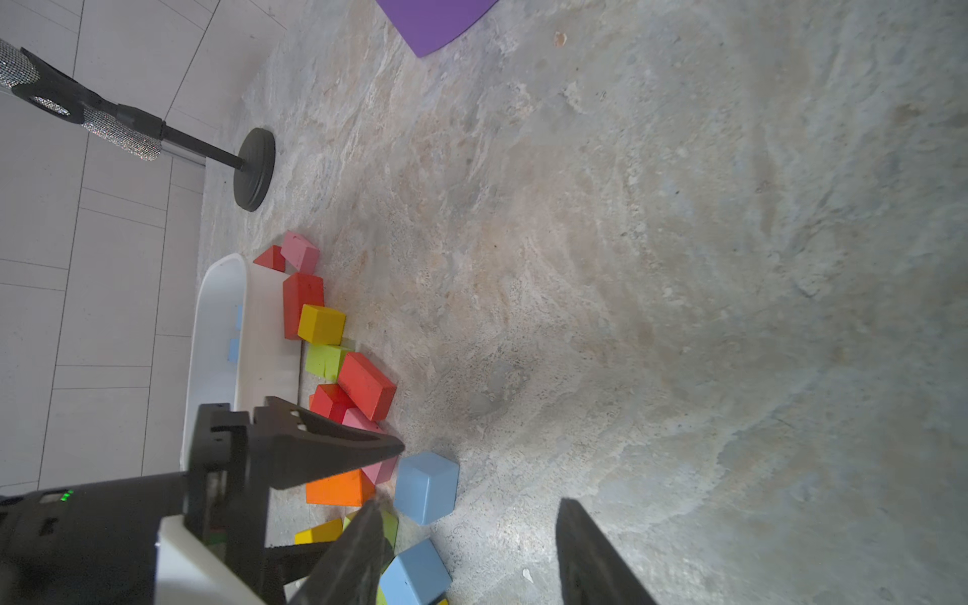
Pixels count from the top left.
Query: Tell me whether the blue block seen at 425,498 has to head closer to the camera or farther from the camera to reach the yellow block seen at 320,320.
Result: farther
Query: In image coordinates, must the blue block seen at 425,498 move up or down to reach the yellow block seen at 320,320?
Result: up
Query: I'm curious, is the blue block seen at 425,498 narrower than 2cm? (yes/no)
Result: no
